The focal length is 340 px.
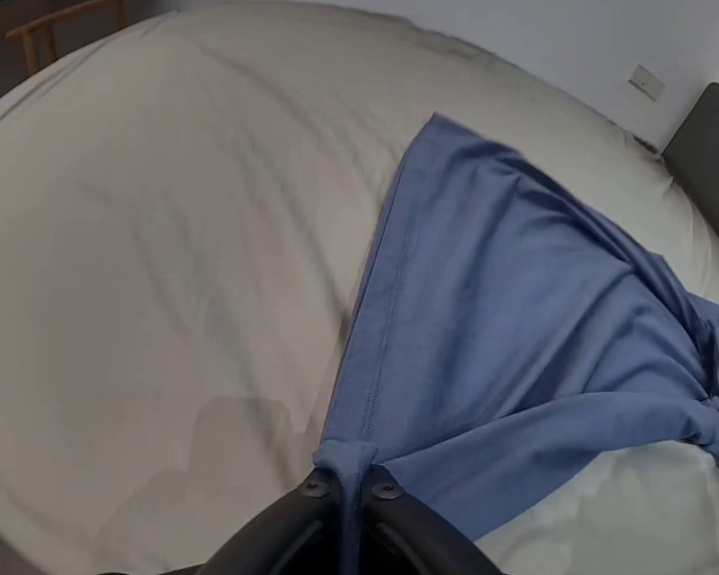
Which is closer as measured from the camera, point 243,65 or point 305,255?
point 305,255

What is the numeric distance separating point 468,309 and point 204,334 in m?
0.168

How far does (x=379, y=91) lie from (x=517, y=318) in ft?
1.285

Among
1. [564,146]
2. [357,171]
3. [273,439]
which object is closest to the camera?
[273,439]

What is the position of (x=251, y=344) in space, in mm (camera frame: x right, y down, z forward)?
(-61, 31, 182)

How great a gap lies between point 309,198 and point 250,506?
0.716 ft

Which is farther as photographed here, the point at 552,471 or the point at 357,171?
the point at 357,171

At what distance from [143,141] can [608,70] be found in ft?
5.173

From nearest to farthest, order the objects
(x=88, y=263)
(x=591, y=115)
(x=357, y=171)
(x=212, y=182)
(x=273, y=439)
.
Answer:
(x=273, y=439), (x=88, y=263), (x=212, y=182), (x=357, y=171), (x=591, y=115)

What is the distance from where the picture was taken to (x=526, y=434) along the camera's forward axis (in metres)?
0.154

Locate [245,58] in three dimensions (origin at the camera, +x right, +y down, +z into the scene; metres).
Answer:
(-0.185, -0.385, 0.459)

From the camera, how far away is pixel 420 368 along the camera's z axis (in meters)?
0.180

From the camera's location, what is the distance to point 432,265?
23.5 cm

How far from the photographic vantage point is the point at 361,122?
0.364m

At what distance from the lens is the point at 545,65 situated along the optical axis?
40.42 inches

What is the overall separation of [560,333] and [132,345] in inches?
11.16

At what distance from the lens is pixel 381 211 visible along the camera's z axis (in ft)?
0.881

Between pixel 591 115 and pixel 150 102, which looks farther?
pixel 591 115

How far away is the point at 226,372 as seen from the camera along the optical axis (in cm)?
16.9

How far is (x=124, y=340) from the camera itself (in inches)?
6.45

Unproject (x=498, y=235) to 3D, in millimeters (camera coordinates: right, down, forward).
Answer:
(122, -47, 278)

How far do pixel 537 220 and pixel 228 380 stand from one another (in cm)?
31.2

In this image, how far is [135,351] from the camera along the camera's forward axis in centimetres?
16.2
